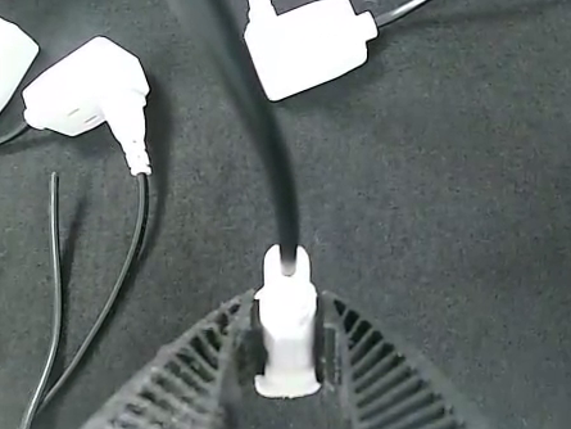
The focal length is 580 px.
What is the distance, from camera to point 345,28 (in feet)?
0.83

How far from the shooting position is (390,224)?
0.24m

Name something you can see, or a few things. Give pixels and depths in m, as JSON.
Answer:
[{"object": "small white plug", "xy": [288, 320], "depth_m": 0.126}]

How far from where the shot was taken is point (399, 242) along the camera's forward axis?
24.1 cm

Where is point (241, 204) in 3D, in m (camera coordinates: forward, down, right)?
(0.261, -0.004, -0.019)

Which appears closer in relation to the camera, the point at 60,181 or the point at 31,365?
the point at 31,365

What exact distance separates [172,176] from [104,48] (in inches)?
2.45

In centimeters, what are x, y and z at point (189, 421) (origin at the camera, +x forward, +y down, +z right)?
(9.1, 3.2, -1.5)

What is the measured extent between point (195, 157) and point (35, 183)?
8.0 centimetres

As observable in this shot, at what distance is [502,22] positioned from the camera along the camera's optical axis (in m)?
0.26

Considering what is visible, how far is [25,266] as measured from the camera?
0.902 feet

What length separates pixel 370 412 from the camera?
0.09 metres

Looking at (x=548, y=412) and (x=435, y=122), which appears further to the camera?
(x=435, y=122)

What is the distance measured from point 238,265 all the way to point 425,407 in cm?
16.6

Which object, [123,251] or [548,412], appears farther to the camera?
[123,251]

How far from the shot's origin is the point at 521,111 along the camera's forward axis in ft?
0.81

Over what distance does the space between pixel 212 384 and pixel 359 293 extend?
145mm

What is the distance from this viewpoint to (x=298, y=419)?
22.9 cm
